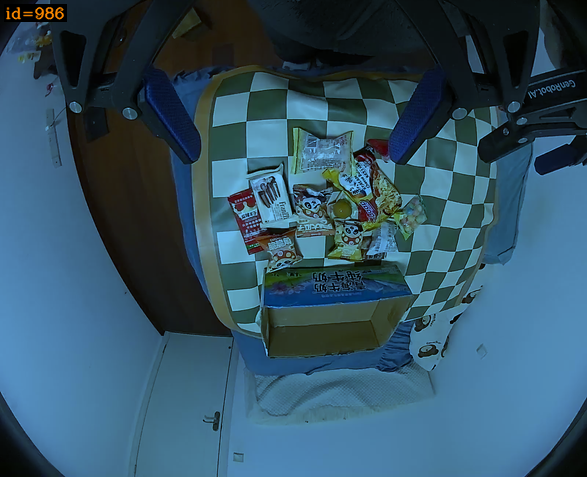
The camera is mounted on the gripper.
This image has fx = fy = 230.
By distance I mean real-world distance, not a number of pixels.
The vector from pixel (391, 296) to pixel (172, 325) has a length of 222 cm.
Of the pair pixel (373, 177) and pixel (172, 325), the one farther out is pixel (172, 325).
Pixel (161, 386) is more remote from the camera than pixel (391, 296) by 97 cm.
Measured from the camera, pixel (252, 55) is 85 cm away.
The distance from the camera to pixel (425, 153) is 36 cm.
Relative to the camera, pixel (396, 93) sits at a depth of 34 cm.
